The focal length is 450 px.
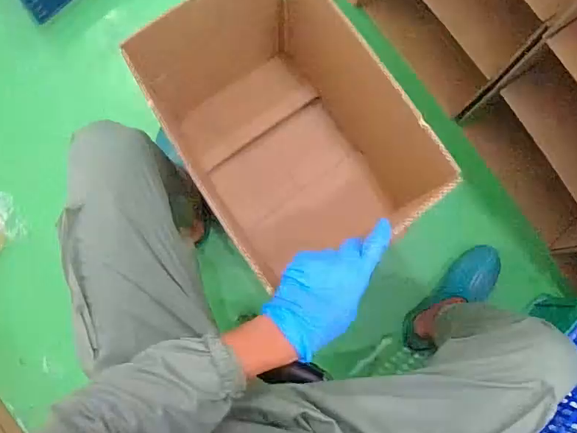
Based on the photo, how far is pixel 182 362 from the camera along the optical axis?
0.372m

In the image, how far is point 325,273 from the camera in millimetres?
436

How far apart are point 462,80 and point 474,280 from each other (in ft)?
1.390

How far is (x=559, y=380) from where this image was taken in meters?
0.429

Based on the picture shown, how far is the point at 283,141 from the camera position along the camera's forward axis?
2.525 ft

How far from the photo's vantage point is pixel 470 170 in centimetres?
94.5

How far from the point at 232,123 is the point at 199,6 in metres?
0.279

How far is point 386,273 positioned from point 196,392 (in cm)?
62.1

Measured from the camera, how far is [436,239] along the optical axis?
0.930 meters

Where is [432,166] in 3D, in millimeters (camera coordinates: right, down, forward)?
(245, -86, 747)

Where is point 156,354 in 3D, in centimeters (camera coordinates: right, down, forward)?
(-12.1, 11.9, 37.6)

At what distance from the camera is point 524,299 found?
36.89 inches

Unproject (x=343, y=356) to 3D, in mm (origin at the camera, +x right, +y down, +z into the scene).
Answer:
(110, 298, 928)

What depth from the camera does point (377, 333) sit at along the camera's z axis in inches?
36.57

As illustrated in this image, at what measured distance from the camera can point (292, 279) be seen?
444 mm
